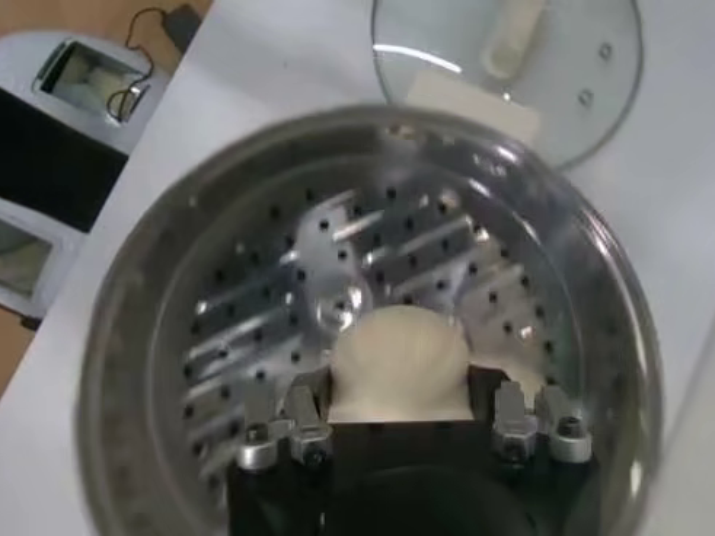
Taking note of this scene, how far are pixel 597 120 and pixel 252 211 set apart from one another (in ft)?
1.25

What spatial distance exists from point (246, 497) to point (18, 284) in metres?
1.12

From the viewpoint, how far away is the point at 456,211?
1.069ft

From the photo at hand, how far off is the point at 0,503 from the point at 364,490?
0.47 meters

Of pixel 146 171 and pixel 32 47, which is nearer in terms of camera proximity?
pixel 146 171

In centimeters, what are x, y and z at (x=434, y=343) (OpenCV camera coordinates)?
(3.7, 3.6, 22.9)

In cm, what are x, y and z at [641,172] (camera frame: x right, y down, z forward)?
(29.7, -10.0, 48.3)

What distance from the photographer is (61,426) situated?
0.45 meters

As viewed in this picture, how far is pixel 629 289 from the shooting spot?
0.826 feet

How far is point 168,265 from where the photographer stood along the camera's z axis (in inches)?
11.55

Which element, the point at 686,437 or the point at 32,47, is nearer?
the point at 686,437

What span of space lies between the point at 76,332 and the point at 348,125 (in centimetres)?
34.3

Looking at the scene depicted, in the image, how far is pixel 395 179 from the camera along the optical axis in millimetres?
321

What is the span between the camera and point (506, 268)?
0.33 m

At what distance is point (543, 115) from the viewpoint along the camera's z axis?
485 mm

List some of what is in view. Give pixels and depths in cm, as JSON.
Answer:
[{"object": "held bun", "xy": [399, 366], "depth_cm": 22.5}, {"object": "steamer", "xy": [254, 315], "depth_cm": 32.1}]

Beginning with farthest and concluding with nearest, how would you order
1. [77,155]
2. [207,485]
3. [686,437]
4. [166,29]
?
[166,29], [77,155], [686,437], [207,485]

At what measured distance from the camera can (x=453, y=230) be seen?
1.079 ft
